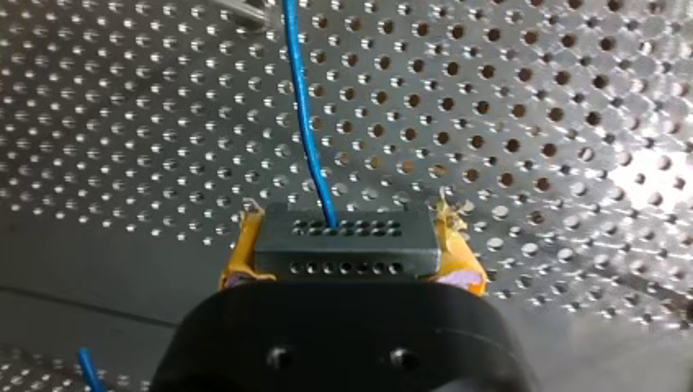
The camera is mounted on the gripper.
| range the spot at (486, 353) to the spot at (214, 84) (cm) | 29 |
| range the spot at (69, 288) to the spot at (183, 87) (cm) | 19 |
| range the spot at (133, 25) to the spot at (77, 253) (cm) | 18 |
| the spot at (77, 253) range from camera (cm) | 38 |
